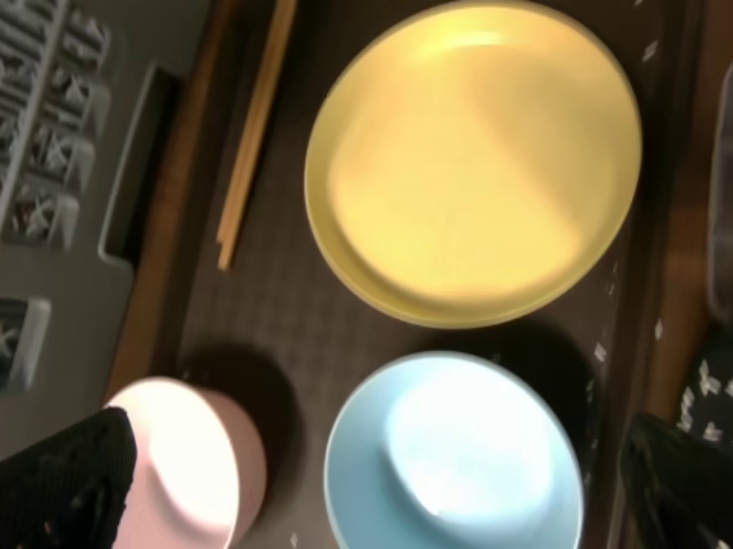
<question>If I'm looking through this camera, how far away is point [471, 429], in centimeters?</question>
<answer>27 centimeters.</answer>
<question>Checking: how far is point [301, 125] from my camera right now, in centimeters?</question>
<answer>34 centimeters.</answer>
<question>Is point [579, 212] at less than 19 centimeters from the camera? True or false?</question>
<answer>False.</answer>
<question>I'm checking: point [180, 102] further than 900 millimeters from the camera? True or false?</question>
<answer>False.</answer>
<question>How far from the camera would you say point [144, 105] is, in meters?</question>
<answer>0.36 meters.</answer>
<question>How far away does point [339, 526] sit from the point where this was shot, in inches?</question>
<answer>10 inches.</answer>
